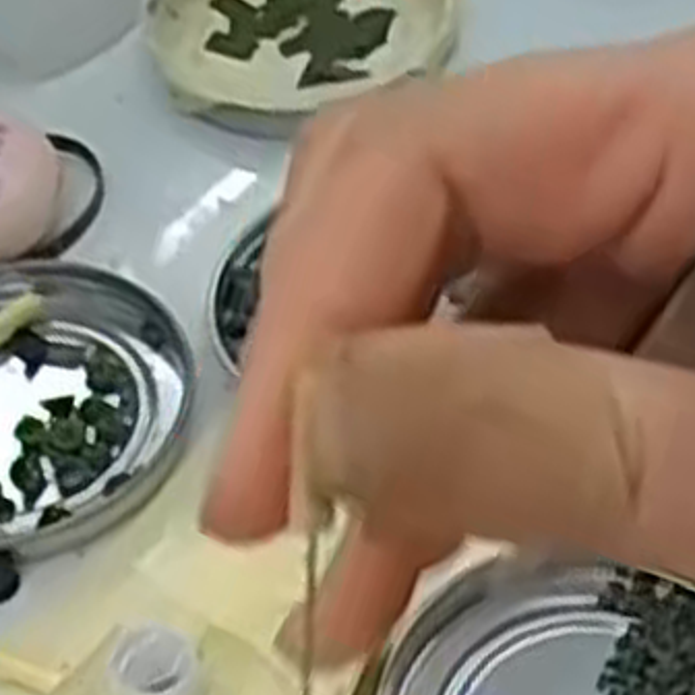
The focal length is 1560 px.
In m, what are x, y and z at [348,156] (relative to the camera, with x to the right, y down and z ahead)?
(0.000, -0.020, 0.168)

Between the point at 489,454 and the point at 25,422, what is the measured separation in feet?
0.722

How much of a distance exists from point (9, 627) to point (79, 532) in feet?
0.082

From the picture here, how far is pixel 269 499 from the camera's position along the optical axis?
157 millimetres

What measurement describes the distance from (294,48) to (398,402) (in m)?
0.301

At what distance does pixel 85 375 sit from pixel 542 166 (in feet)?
0.703

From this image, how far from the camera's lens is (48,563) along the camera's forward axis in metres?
0.328

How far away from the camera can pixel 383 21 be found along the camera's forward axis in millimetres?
437

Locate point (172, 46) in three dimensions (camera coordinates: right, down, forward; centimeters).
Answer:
(-4.6, -7.9, 43.4)

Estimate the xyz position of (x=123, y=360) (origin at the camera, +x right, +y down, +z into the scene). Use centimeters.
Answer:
(-5.1, 0.4, 36.3)

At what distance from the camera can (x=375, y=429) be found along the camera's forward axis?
0.480 feet

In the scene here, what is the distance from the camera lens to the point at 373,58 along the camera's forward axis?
42.7 cm

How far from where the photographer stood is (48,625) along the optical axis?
317 millimetres

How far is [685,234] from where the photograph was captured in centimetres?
17.0

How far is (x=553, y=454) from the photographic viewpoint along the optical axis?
0.491 ft

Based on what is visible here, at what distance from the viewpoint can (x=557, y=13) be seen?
44.2 cm
